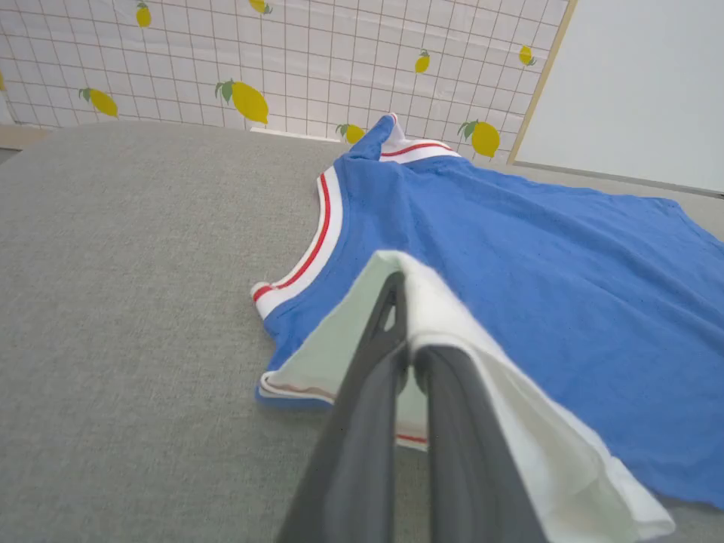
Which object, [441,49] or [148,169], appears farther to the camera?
[441,49]

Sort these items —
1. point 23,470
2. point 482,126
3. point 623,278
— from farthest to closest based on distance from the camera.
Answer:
point 482,126, point 623,278, point 23,470

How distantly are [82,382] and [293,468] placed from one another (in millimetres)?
119

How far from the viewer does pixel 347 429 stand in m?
0.062

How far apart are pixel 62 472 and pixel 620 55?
1.313 m

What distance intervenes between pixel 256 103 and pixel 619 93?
3.345 ft

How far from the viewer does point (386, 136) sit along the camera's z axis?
0.327 m

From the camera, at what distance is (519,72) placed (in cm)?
80.6

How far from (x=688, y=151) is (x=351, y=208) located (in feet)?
4.589

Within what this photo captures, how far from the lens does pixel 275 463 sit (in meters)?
0.180

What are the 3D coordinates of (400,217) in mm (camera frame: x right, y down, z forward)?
(32, -45, 298)

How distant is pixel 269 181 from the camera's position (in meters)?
0.342

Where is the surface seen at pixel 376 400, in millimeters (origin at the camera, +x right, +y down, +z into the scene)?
(3, 23, 67)

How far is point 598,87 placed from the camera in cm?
96.9

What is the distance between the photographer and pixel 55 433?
0.181 metres

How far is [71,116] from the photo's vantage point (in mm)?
904

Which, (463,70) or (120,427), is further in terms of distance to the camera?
(463,70)

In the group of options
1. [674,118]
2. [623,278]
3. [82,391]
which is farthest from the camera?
[674,118]

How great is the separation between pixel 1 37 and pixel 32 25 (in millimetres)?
85

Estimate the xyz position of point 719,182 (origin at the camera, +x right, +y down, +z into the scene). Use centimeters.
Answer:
(129.8, -32.3, 117.0)

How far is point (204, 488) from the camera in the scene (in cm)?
17.1

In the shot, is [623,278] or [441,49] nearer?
[623,278]

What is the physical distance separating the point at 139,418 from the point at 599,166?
1383mm
